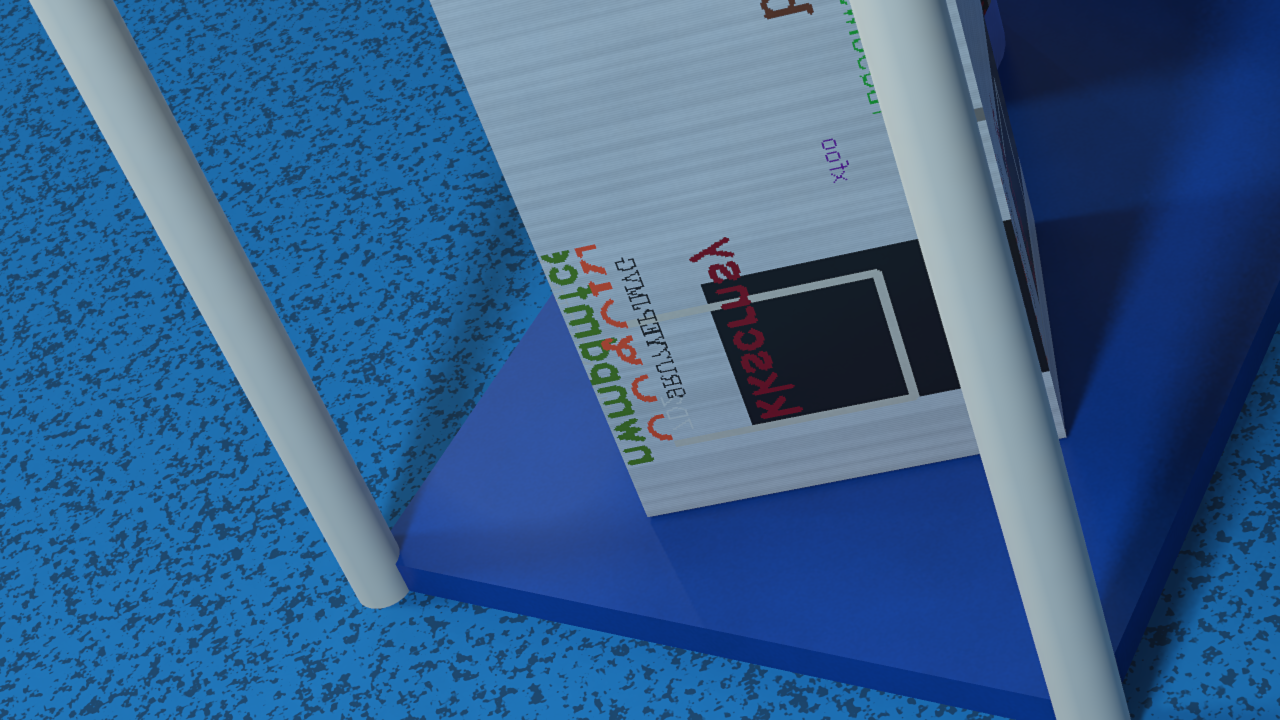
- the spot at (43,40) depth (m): 0.710
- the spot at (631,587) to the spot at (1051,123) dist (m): 0.145
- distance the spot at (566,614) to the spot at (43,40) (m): 0.307
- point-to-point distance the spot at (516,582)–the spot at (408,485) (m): 0.051
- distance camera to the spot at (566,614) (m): 0.484
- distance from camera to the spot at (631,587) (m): 0.478
